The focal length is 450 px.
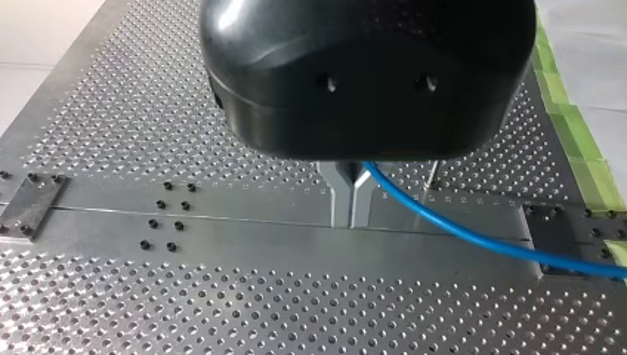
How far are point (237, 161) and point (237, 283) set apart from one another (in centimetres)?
18.6

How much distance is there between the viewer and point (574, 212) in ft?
1.84

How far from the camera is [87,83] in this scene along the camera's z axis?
2.326 ft

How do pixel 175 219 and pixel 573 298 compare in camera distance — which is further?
pixel 175 219

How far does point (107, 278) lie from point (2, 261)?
0.406 feet

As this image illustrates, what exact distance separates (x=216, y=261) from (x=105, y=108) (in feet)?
1.08

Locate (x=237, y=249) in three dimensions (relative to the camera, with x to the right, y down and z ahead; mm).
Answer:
(-93, 66, 515)

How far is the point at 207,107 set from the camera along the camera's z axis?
2.231 feet

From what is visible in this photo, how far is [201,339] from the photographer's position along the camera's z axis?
45.0 cm

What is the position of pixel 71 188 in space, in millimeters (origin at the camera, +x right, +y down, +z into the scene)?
(-311, -4, 568)

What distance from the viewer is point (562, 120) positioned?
67.8 centimetres

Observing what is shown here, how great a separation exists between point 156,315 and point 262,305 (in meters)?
0.11

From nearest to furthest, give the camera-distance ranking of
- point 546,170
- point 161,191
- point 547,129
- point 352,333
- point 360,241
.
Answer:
point 352,333 < point 360,241 < point 161,191 < point 546,170 < point 547,129

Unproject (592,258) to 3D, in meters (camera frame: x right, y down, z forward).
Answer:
(0.314, 0.077, 0.518)

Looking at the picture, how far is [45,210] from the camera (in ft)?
1.77

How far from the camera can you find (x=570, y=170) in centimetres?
61.0

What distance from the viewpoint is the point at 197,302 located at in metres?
0.47

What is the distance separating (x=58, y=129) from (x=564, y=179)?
69.9 cm

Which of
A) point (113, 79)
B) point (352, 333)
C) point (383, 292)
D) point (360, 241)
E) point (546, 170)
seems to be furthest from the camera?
point (113, 79)

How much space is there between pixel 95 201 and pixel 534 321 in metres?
0.52

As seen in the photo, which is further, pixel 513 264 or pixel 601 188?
pixel 601 188

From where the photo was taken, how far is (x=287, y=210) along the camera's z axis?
0.55 meters

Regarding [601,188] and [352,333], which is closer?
[352,333]
